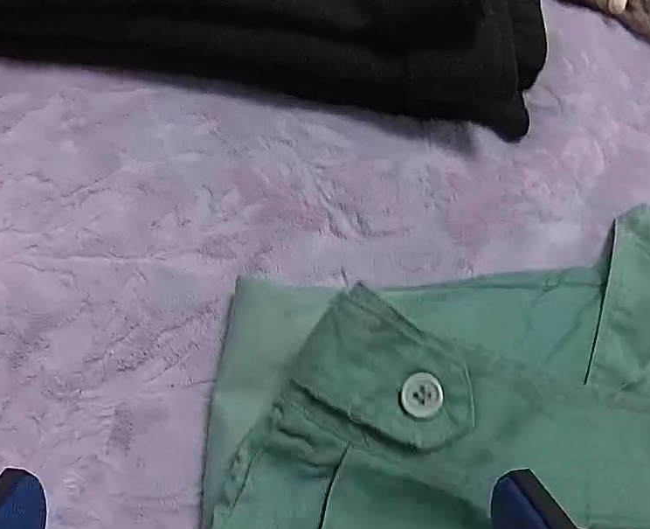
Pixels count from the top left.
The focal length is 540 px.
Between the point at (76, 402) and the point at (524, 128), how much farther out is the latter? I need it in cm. The point at (524, 128) sits 13.9 cm further back.
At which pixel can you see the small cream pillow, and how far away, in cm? I can't spot any small cream pillow.
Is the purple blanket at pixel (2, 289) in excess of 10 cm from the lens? Yes
